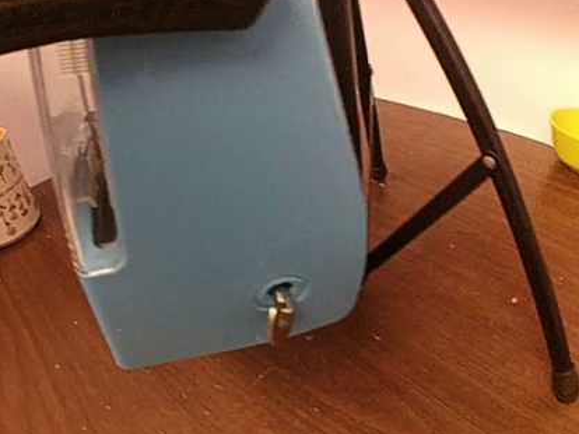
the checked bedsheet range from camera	Not in this picture
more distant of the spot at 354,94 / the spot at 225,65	The spot at 354,94
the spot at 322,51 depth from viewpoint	0.116 metres
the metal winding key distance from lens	0.160 metres
